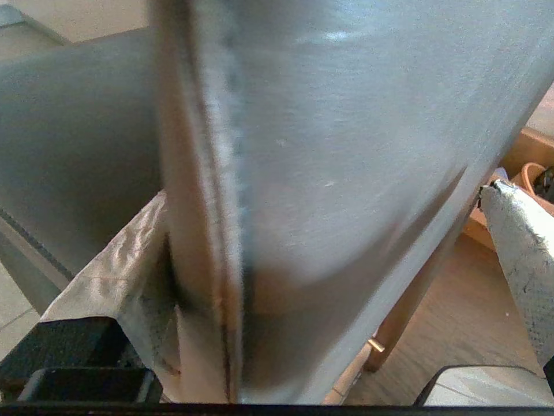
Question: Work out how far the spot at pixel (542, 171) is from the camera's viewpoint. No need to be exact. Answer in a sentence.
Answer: Judging by eye, the spot at pixel (542, 171) is 88 cm from the camera.

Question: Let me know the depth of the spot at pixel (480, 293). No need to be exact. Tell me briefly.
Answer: The spot at pixel (480, 293) sits 94 cm from the camera.

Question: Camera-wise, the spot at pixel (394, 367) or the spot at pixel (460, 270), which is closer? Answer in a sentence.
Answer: Of the spot at pixel (394, 367) and the spot at pixel (460, 270), the camera is closer to the spot at pixel (394, 367).

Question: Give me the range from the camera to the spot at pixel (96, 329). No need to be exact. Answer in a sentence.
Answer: Looking through the camera, the spot at pixel (96, 329) is about 8 cm away.

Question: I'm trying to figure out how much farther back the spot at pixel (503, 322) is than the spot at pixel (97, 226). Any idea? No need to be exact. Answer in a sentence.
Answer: From the camera, the spot at pixel (503, 322) is more distant than the spot at pixel (97, 226) by 62 cm.

